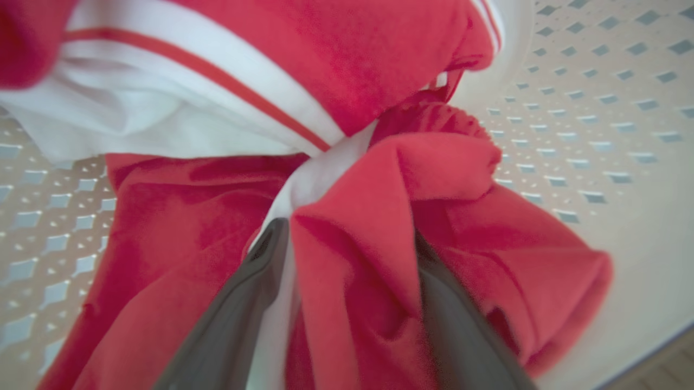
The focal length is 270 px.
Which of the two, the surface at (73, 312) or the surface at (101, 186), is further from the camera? I think the surface at (101, 186).
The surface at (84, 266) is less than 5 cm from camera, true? No.
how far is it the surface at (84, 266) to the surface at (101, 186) Around 4.6 cm, point to point.
